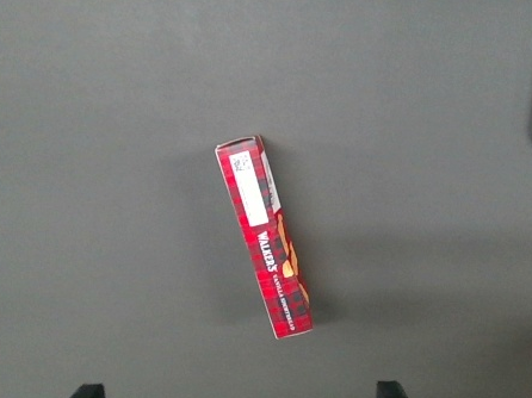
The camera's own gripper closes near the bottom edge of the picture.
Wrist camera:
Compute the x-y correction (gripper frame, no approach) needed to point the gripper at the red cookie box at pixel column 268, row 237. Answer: Right: 1.1 centimeters, up: 0.2 centimeters
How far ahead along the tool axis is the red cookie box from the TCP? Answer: Roughly 30.3 centimeters
